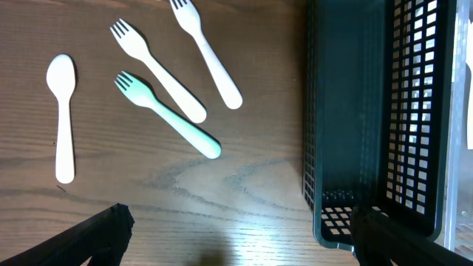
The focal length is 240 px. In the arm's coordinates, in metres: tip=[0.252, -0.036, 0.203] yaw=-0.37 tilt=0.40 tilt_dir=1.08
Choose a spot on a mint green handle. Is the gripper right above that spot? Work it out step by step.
Mint green handle: at (208, 146)
Spot straight below the gripper: (229, 149)
Gap right in the image ≈ -0.027 m
Gap up in the image ≈ 0.003 m
Image right, in the arm's axes = (cos(yaw), sin(yaw)) = (cos(-0.37), sin(-0.37)) = (0.932, -0.362)
Image up, in the arm's axes = (-sin(yaw), cos(yaw)) = (0.362, 0.932)
Move = gap right × image right + gap up × image up = -0.027 × (0.932, -0.362) + 0.003 × (0.362, 0.932) = (-0.024, 0.013) m
Goal = tip + move = (0.252, -0.036) + (-0.024, 0.013) = (0.228, -0.023) m
Length of the move = √((-0.024)² + 0.013²) = 0.027 m
Lined up (within 0.02 m)? 0.027 ≥ 0.02, so no
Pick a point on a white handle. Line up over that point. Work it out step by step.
White handle: at (185, 99)
Spot straight below the gripper: (229, 149)
Gap right in the image ≈ -0.056 m
Gap up in the image ≈ 0.063 m
Image right, in the arm's axes = (cos(yaw), sin(yaw)) = (cos(-0.37), sin(-0.37)) = (0.932, -0.362)
Image up, in the arm's axes = (-sin(yaw), cos(yaw)) = (0.362, 0.932)
Move = gap right × image right + gap up × image up = -0.056 × (0.932, -0.362) + 0.063 × (0.362, 0.932) = (-0.029, 0.079) m
Goal = tip + move = (0.252, -0.036) + (-0.029, 0.079) = (0.223, 0.043) m
Length of the move = √((-0.029)² + 0.079²) = 0.084 m
Lined up already (within 0.02 m)? 0.084 ≥ 0.02, so no
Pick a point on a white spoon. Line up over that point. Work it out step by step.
White spoon: at (60, 74)
Spot straight below the gripper: (229, 149)
Gap right in the image ≈ -0.208 m
Gap up in the image ≈ 0.092 m
Image right, in the arm's axes = (cos(yaw), sin(yaw)) = (cos(-0.37), sin(-0.37)) = (0.932, -0.362)
Image up, in the arm's axes = (-sin(yaw), cos(yaw)) = (0.362, 0.932)
Move = gap right × image right + gap up × image up = -0.208 × (0.932, -0.362) + 0.092 × (0.362, 0.932) = (-0.161, 0.161) m
Goal = tip + move = (0.252, -0.036) + (-0.161, 0.161) = (0.091, 0.125) m
Length of the move = √((-0.161)² + 0.161²) = 0.228 m
Lined up already (within 0.02 m)? 0.228 ≥ 0.02, so no
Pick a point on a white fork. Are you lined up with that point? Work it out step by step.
White fork: at (130, 40)
Spot straight below the gripper: (229, 149)
Gap right in the image ≈ -0.120 m
Gap up in the image ≈ 0.133 m
Image right, in the arm's axes = (cos(yaw), sin(yaw)) = (cos(-0.37), sin(-0.37)) = (0.932, -0.362)
Image up, in the arm's axes = (-sin(yaw), cos(yaw)) = (0.362, 0.932)
Move = gap right × image right + gap up × image up = -0.120 × (0.932, -0.362) + 0.133 × (0.362, 0.932) = (-0.064, 0.167) m
Goal = tip + move = (0.252, -0.036) + (-0.064, 0.167) = (0.188, 0.131) m
Length of the move = √((-0.064)² + 0.167²) = 0.179 m
Lined up (within 0.02 m)? 0.179 ≥ 0.02, so no
